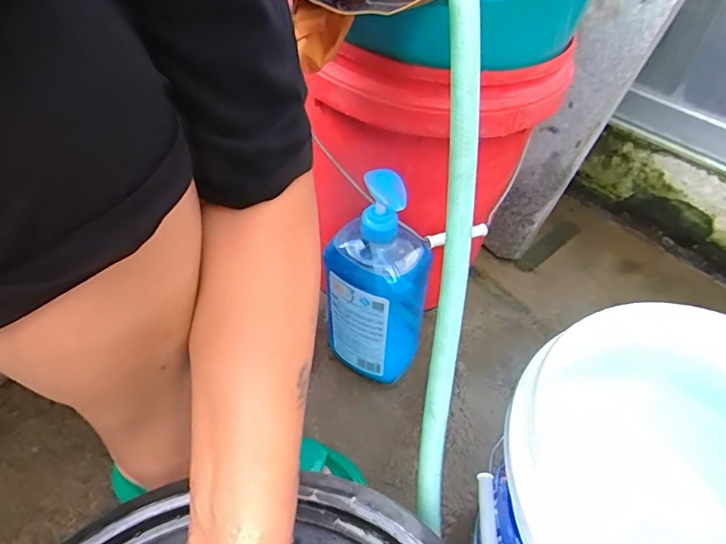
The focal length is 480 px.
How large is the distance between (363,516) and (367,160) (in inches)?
12.75

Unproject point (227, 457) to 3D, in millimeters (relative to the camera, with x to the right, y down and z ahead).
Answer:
(-74, 102, 265)

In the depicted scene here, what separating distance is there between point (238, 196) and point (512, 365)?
49.3 centimetres

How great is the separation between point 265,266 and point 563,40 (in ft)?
1.236

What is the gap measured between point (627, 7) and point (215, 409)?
0.666 meters

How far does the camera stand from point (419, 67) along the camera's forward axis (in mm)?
396

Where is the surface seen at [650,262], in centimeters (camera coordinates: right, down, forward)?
(51.6, -1.7, 84.1)

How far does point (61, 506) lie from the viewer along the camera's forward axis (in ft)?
1.670

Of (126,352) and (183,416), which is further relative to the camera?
(183,416)

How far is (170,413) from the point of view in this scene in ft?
1.222

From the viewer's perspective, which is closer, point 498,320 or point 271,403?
point 271,403

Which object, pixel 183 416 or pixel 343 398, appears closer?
pixel 183 416

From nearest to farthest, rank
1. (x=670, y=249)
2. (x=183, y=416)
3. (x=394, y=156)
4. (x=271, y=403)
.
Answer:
(x=271, y=403), (x=183, y=416), (x=394, y=156), (x=670, y=249)

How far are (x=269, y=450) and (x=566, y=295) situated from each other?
0.605 m

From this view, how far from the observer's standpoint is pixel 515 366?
64.1cm

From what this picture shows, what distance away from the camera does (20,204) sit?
16.4cm

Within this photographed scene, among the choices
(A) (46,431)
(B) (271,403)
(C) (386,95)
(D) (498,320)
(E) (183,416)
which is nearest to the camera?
(B) (271,403)

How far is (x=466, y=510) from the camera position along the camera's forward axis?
52.3 cm

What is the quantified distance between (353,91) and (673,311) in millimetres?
336

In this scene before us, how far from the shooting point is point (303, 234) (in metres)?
0.291

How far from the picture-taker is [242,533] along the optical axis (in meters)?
0.253

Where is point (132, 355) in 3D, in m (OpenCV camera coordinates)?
(-0.133, 0.048, 0.281)

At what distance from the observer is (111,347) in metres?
0.262
